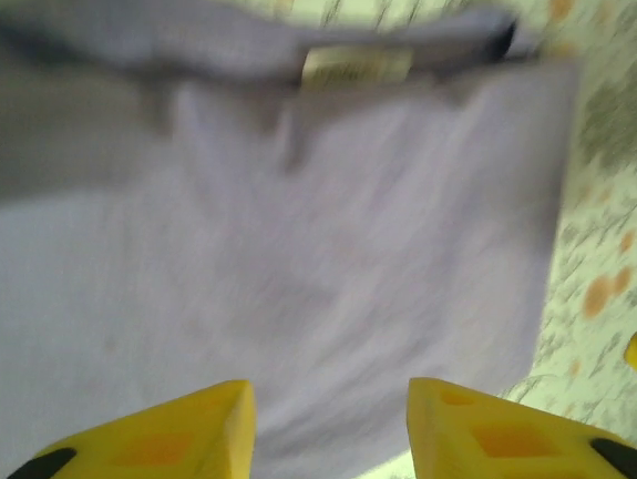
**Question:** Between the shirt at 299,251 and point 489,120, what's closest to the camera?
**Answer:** the shirt at 299,251

